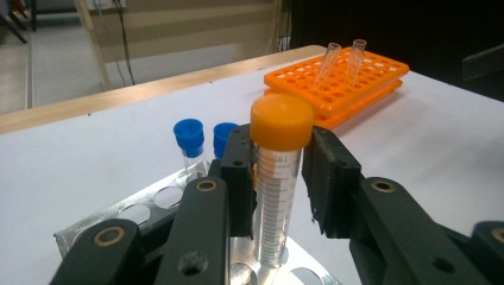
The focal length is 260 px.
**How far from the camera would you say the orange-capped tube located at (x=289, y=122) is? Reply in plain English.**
Approximately 8.7 cm.

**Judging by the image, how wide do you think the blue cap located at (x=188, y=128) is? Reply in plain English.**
It measures about 1.5 cm.

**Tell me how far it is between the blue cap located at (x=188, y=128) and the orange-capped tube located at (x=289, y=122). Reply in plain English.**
I'd say 7.4 cm.

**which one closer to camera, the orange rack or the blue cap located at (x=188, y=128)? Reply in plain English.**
The blue cap, it seems.

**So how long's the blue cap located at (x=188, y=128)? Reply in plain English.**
That's around 2.1 cm.

